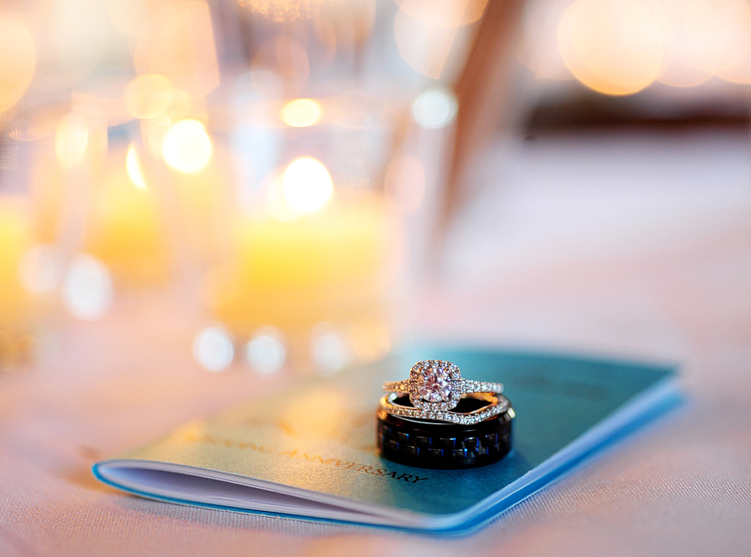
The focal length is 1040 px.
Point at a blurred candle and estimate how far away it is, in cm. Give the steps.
Position in the image: (304, 269)
Endpoints: (207, 299), (387, 242)
Apparent span = √((387 − 207)² + (299 − 242)²) = 189 px
Real span ≈ 5.1 cm
Depth = focal length × real span / apparent span = 1040 × 5.1 / 189 = 28.1 cm
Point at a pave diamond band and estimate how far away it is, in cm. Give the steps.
Position in the image: (448, 416)
Endpoints: (380, 409), (510, 407)
Apparent span = √((510 − 380)² + (409 − 407)²) = 130 px
Real span ≈ 2.2 cm
Depth = focal length × real span / apparent span = 1040 × 2.2 / 130 = 17.6 cm
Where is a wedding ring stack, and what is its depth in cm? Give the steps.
Position in the image: (444, 418)
Endpoints: (377, 413), (511, 425)
Apparent span = √((511 − 377)² + (425 − 413)²) = 135 px
Real span ≈ 2.2 cm
Depth = focal length × real span / apparent span = 1040 × 2.2 / 135 = 16.9 cm
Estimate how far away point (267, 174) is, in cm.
27.3
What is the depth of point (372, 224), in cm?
28.7
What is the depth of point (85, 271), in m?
0.393
